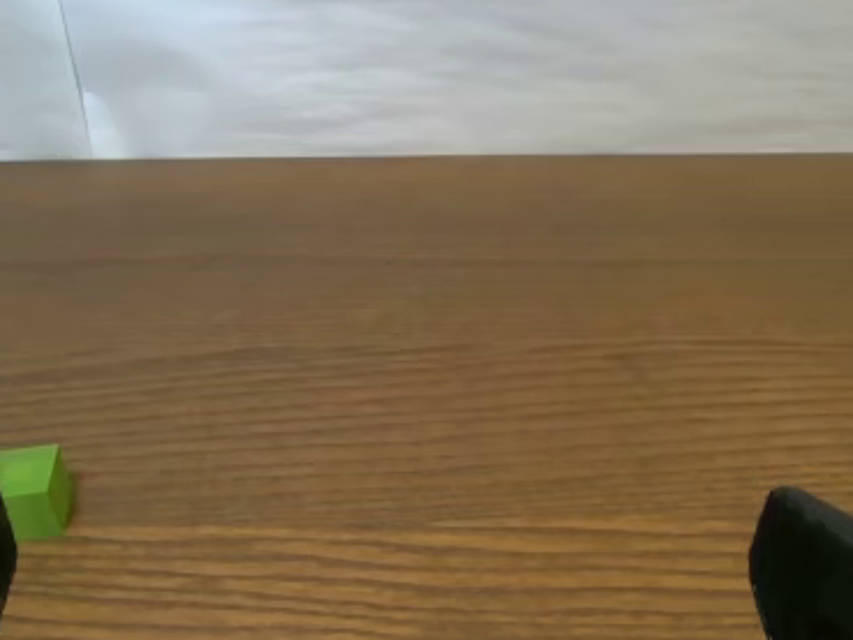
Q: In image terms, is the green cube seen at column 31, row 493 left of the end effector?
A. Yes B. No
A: A. Yes
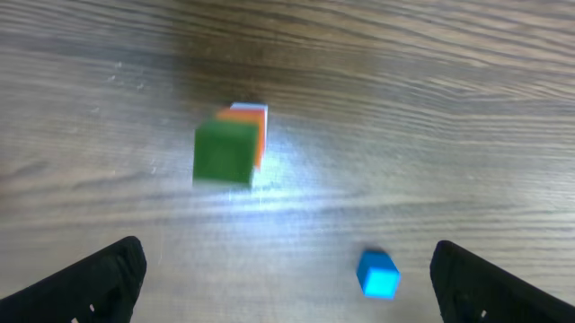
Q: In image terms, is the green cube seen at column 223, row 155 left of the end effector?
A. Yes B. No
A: A. Yes
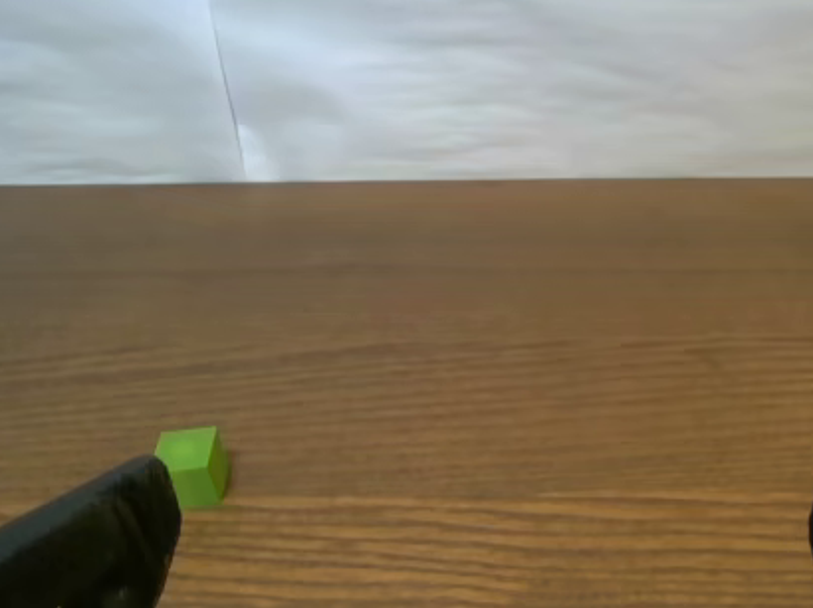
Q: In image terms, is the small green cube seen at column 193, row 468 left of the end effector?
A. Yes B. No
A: A. Yes
